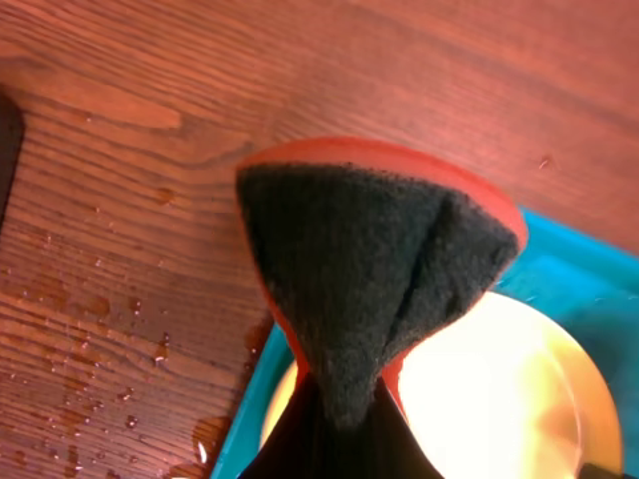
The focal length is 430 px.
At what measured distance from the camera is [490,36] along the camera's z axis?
234mm

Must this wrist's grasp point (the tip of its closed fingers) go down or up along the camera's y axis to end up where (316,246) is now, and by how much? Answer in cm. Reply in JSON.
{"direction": "up", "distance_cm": 3.3}

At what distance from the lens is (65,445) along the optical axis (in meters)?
0.241

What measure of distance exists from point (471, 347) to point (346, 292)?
0.187m

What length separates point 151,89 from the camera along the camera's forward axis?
230 millimetres

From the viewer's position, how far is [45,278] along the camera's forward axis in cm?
23.5

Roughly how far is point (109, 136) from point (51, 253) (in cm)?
6.9

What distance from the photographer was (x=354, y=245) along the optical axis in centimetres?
7.4

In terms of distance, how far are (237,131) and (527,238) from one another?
0.170 m

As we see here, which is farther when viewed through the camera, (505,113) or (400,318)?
(505,113)

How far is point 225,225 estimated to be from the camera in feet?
0.774

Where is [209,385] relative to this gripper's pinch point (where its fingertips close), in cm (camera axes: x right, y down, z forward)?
(-6.4, 4.7, 14.6)

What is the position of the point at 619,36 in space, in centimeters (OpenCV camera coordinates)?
(17.1, -11.6, 23.6)

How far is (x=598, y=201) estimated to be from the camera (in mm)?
241

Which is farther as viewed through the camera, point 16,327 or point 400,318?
point 16,327

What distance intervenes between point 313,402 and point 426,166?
0.185 metres

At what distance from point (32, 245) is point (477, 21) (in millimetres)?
268

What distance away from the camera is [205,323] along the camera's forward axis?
0.239m

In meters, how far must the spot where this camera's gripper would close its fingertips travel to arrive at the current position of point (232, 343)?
0.156

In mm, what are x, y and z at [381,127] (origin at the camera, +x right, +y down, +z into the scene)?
(34, -61, 235)

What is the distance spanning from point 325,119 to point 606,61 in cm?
16.4

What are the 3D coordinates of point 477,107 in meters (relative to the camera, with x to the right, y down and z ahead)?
(0.088, -0.074, 0.236)

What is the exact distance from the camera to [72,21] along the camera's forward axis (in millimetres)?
227

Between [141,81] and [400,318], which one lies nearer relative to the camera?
[400,318]

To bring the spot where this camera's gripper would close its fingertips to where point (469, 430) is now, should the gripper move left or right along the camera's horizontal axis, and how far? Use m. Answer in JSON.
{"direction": "right", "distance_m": 0.081}
